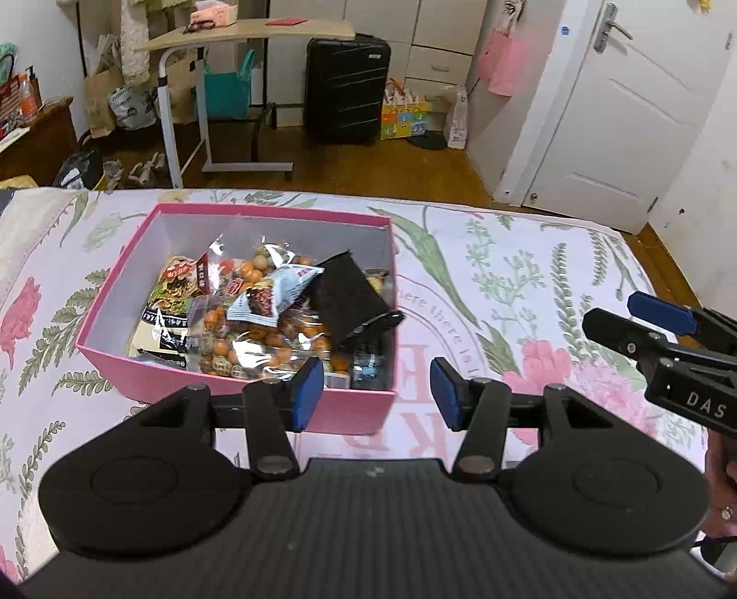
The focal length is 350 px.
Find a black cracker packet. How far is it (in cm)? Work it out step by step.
Pixel: (354, 313)
Edge pixels: (324, 323), (370, 284)
Apparent size = √((370 - 324)² + (323 - 284)²) = 60 px
True size ≈ 5.2 cm
Distance = focal length · true size / apparent size = 350 · 5.2 / 60 = 30.3 cm
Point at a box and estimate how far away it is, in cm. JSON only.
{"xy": [175, 229], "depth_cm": 37.2}
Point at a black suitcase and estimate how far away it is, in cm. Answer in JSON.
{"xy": [346, 73], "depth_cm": 128.0}
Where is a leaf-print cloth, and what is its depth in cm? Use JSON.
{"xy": [497, 292], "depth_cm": 46.2}
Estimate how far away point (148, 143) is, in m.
1.311
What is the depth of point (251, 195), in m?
0.546
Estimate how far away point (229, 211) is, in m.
0.360
